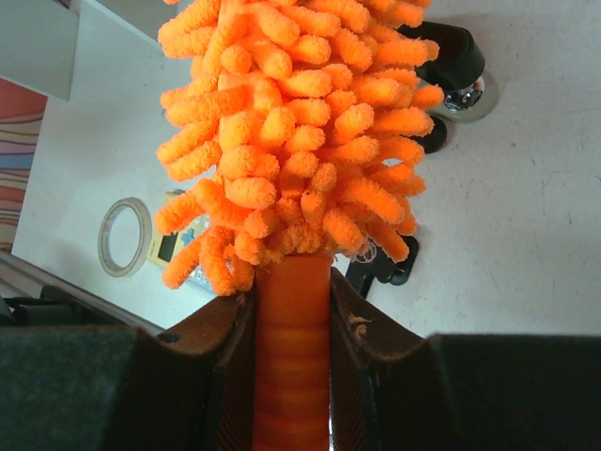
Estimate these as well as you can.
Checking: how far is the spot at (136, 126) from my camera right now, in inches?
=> 18.3 inches
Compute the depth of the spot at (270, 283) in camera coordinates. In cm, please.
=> 11.0 centimeters
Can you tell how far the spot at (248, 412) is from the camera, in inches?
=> 3.8 inches
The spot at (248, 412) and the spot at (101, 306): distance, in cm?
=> 41.7 centimeters
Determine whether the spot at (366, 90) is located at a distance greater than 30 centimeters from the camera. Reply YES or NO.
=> NO
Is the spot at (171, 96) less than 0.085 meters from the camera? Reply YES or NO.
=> NO
